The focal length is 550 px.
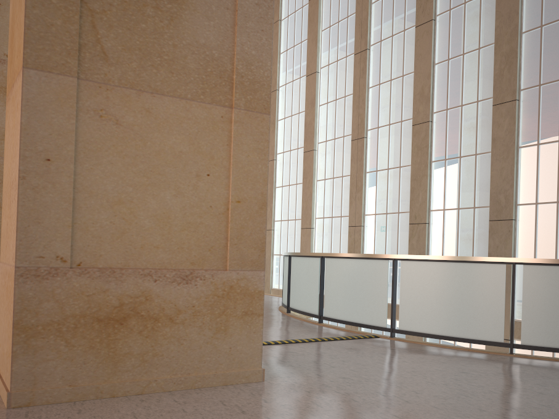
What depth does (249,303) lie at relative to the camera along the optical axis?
7009mm

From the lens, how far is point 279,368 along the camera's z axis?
26.0 ft

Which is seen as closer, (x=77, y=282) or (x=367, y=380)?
(x=77, y=282)

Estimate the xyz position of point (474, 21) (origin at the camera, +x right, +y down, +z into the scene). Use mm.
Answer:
(6218, -5971, 18065)

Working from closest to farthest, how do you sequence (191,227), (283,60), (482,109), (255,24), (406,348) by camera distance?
(191,227) < (255,24) < (406,348) < (482,109) < (283,60)

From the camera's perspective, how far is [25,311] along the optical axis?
18.3 feet

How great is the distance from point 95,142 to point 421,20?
16487mm

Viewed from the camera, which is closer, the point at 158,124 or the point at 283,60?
the point at 158,124

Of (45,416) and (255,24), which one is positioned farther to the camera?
(255,24)

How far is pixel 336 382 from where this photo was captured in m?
7.14

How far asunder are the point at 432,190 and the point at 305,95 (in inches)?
365

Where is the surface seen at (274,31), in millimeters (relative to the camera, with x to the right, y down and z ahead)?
(-260, -8963, 28350)

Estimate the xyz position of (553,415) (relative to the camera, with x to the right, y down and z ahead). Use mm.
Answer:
(3027, 2273, 5930)

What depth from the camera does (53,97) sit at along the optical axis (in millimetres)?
5862

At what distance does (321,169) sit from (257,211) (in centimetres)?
1741

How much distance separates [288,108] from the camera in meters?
27.0

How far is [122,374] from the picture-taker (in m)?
6.06

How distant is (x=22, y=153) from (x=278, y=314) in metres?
10.6

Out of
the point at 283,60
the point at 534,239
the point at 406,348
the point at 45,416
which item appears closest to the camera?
the point at 45,416

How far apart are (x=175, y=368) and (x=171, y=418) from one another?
116 cm

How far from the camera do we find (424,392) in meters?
6.75

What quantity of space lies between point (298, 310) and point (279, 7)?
734 inches

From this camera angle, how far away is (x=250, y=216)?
7.09 m
